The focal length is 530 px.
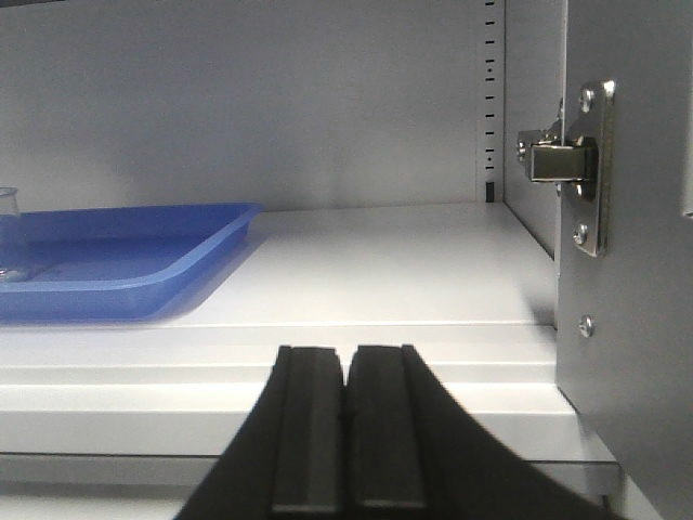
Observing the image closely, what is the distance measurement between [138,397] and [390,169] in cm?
45.2

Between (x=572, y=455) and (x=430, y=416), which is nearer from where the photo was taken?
(x=430, y=416)

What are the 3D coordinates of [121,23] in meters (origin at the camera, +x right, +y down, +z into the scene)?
(-0.268, -0.263, 0.647)

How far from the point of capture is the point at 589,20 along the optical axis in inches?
7.89

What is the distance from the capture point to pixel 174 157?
683 mm

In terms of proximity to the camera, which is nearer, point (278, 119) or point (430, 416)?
point (430, 416)

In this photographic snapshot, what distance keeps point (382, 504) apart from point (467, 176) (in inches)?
24.10

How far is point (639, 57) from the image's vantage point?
0.549 feet

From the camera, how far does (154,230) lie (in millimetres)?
562

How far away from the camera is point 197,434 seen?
0.859 feet

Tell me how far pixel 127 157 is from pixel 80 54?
0.132 metres

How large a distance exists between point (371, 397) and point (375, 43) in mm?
595

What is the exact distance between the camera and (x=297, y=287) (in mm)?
399

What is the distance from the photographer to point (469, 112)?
63.3 cm

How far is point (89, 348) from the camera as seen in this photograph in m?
0.313

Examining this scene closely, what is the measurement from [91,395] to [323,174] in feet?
1.439

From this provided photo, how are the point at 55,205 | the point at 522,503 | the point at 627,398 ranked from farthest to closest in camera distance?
the point at 55,205, the point at 627,398, the point at 522,503

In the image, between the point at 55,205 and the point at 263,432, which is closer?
the point at 263,432

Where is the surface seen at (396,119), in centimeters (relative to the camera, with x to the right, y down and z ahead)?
(6.1, -14.8, 64.4)

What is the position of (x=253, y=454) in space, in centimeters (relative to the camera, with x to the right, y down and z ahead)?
(-1.3, 3.1, 7.8)

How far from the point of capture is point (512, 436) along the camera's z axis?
9.52 inches

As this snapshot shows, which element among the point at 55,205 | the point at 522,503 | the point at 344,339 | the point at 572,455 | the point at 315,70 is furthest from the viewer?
the point at 55,205

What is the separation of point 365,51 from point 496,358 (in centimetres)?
46.0
